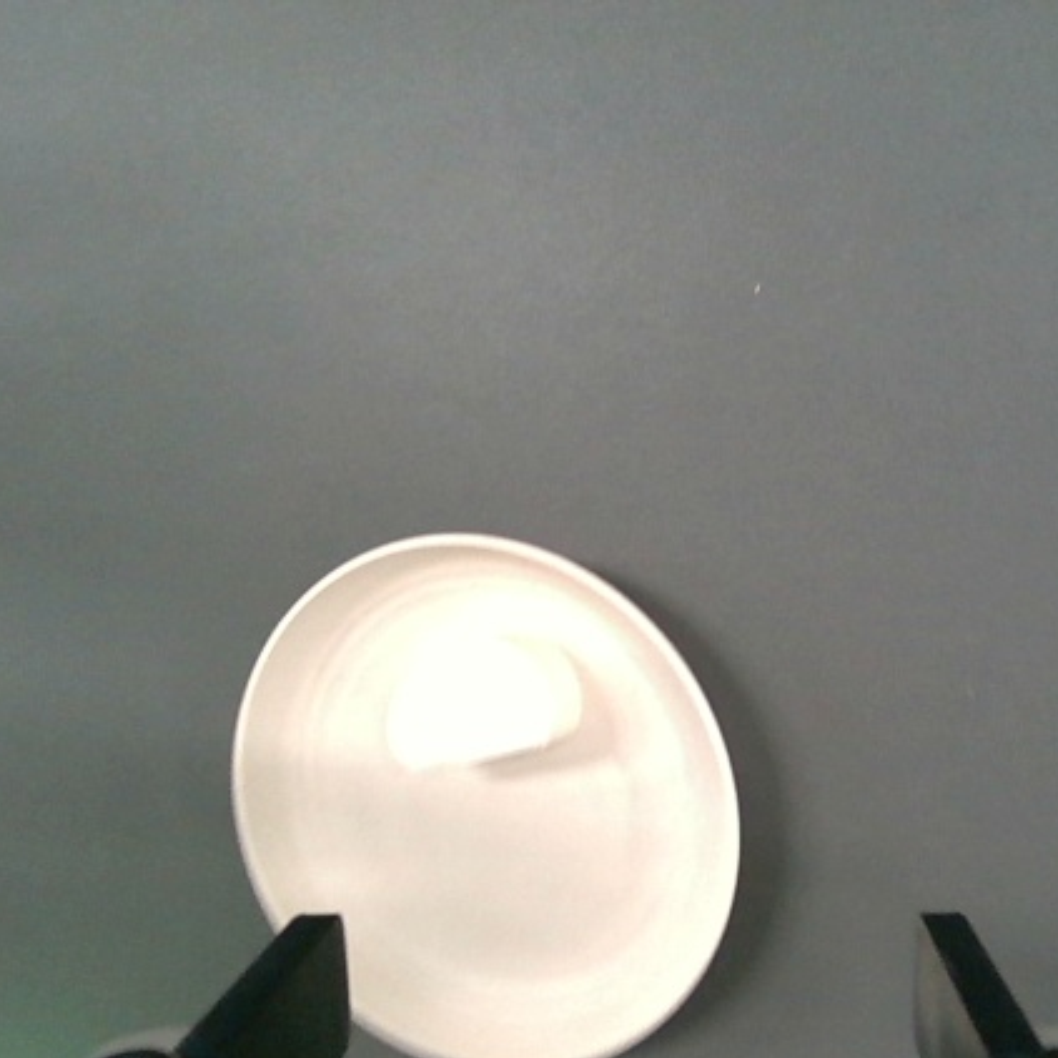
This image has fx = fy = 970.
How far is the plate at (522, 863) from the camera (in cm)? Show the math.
Actual size ≈ 19.3 cm
Opposite edges: (306, 592), (671, 1013)
Size in the image = √((671 - 306)² + (1013 - 592)²) = 557 px
Depth = focal length · actual size / size in the image = 970 · 19.3 / 557 = 33.6 cm
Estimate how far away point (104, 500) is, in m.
0.390
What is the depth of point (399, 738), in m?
0.317
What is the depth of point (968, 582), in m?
0.314
